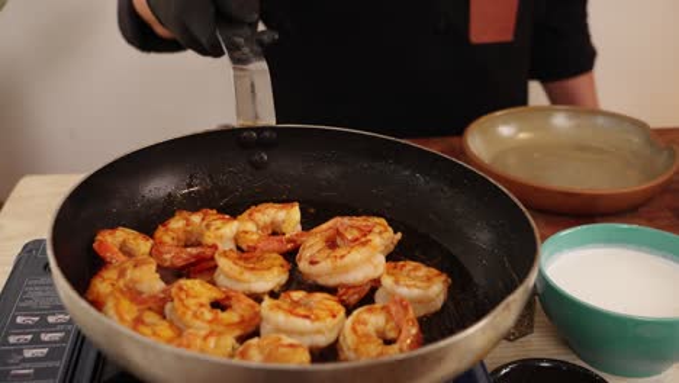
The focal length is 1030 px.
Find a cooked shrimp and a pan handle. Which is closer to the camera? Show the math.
Cooked shrimp: pixel (347, 250), depth ≈ 63.9 cm
Pan handle: pixel (248, 74), depth ≈ 70.4 cm
Compare the depths: 63.9 < 70.4
Closer to the camera: cooked shrimp
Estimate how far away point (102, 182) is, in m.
0.68
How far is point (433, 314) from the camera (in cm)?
63.8
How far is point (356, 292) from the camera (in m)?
0.64
